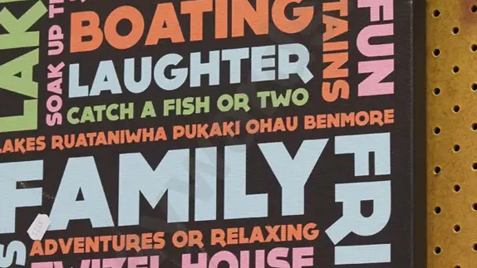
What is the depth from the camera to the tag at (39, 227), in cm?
195.4
